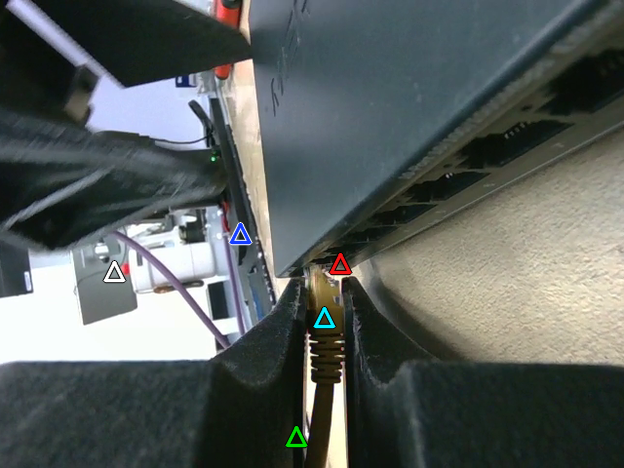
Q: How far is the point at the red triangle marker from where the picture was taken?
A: about 13.6 cm
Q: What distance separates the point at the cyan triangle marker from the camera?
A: about 12.2 cm
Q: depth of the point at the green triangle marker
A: about 7.9 cm
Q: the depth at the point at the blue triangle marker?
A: about 40.2 cm
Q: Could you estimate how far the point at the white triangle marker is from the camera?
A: about 134.0 cm
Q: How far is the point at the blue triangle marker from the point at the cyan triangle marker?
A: about 29.1 cm
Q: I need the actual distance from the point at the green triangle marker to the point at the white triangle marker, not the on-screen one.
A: about 140.3 cm
